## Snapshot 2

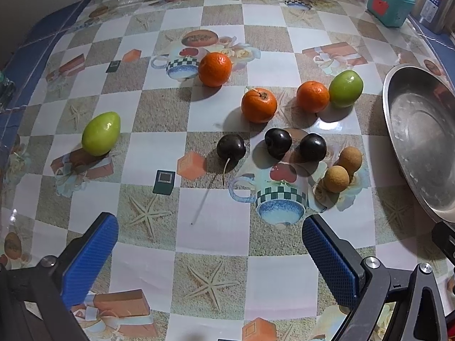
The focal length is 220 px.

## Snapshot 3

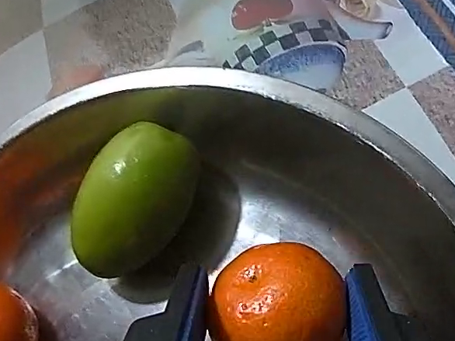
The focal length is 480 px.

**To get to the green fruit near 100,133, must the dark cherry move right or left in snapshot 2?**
Left

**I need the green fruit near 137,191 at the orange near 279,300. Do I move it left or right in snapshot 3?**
Right

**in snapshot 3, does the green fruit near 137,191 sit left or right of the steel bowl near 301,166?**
Left

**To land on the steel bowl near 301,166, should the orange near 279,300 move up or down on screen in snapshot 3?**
Up

